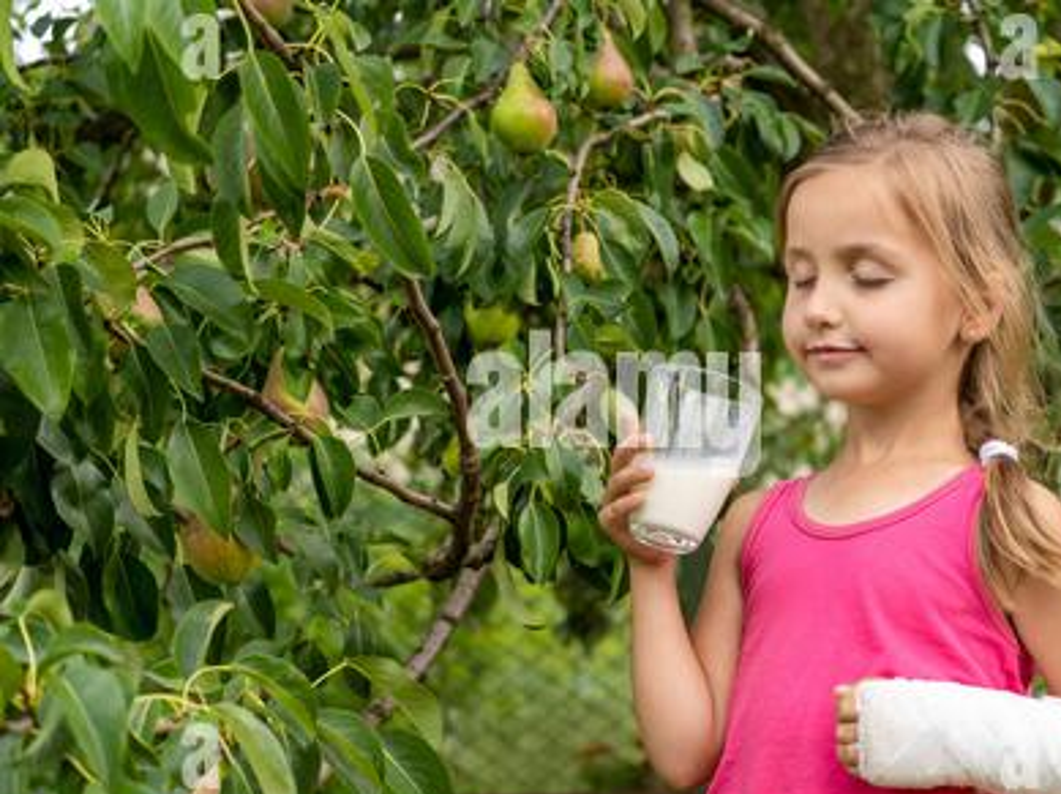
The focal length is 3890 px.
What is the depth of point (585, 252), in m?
2.831
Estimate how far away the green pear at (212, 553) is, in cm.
267.4
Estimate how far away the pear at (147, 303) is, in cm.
258.0
